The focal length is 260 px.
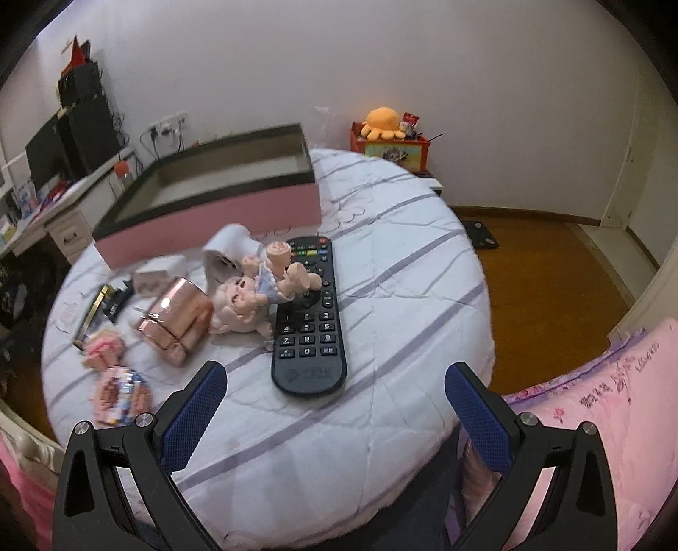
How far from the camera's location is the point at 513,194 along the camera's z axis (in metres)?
1.400

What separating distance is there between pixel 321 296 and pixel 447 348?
97 mm

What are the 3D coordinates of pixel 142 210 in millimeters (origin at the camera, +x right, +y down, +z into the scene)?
(-308, -130, 325)

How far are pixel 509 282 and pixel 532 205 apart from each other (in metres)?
0.871

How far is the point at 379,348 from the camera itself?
0.169m

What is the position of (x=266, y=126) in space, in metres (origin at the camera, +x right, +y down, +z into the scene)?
(-0.315, -0.772, 1.024)

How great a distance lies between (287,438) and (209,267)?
145 mm

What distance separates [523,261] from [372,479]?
5.276ft

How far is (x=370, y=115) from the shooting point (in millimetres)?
929

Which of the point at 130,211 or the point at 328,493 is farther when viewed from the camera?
the point at 130,211

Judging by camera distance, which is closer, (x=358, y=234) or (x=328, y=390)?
(x=328, y=390)

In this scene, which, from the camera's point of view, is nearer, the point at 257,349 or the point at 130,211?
the point at 257,349

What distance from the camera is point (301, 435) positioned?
13.2 cm

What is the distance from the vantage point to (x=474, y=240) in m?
1.349

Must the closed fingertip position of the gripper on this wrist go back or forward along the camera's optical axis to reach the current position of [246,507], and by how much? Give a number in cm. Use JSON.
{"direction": "back", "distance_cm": 2.6}

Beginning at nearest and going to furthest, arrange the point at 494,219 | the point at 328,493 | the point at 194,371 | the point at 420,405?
1. the point at 328,493
2. the point at 420,405
3. the point at 194,371
4. the point at 494,219

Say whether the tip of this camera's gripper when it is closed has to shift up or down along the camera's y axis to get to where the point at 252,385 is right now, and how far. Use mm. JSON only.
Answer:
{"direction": "down", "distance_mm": 24}

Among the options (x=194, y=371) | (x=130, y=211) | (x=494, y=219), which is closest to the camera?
(x=194, y=371)

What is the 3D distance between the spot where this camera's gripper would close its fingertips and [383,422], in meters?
0.049

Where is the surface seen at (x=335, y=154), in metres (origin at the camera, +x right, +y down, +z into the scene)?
(0.003, -0.229, 0.401)

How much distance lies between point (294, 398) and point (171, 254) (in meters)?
0.218

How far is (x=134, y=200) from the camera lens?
303mm

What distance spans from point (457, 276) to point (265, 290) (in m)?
0.157

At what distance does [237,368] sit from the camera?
163 mm

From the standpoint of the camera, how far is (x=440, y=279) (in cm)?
20.7

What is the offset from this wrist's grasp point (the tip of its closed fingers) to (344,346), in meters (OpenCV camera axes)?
(0.006, 0.001, 0.042)

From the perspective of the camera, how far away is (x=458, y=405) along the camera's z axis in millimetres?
92
